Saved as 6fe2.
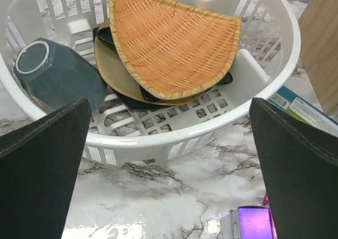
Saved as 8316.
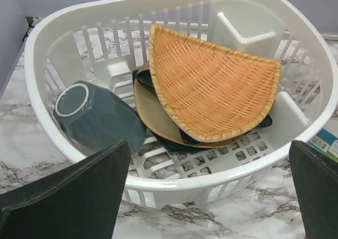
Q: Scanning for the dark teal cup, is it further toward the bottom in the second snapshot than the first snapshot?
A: yes
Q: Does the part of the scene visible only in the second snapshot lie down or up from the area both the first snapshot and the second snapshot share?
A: up
